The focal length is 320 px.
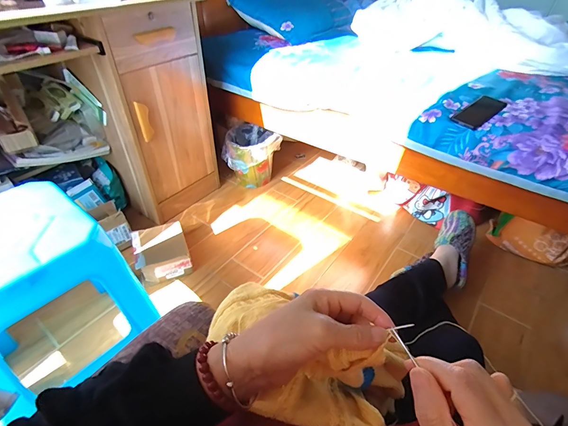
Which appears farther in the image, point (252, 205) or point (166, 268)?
point (252, 205)

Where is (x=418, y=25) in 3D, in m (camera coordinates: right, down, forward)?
(0.586, -0.817, 1.391)

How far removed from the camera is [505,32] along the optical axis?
1.263 meters

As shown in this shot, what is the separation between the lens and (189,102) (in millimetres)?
1208

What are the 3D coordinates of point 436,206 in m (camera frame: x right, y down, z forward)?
(0.605, -0.025, 1.263)

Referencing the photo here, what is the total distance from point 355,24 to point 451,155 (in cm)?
86.0

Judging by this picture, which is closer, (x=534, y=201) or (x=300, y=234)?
(x=534, y=201)

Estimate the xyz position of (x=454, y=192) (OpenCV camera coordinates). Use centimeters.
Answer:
(56.0, -6.6, 104.5)

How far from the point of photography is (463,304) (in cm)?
100.7

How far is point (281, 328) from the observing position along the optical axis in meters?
0.264

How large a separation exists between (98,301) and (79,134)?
56.3 centimetres

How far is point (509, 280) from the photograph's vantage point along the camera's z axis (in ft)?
3.608

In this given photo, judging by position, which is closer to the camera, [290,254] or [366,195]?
[290,254]

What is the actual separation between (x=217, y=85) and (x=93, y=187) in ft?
2.179

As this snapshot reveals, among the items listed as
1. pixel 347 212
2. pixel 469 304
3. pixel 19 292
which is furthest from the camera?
pixel 347 212

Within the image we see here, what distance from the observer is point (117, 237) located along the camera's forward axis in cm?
114.6

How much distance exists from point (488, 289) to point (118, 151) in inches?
54.55

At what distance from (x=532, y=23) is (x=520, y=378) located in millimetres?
1255

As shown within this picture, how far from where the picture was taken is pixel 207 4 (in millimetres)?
1560

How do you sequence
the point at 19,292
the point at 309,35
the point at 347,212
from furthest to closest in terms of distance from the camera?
the point at 309,35
the point at 347,212
the point at 19,292

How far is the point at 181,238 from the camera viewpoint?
1.106m

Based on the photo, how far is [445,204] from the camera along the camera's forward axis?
1.243 m

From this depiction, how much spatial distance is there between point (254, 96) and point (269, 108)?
7.8cm
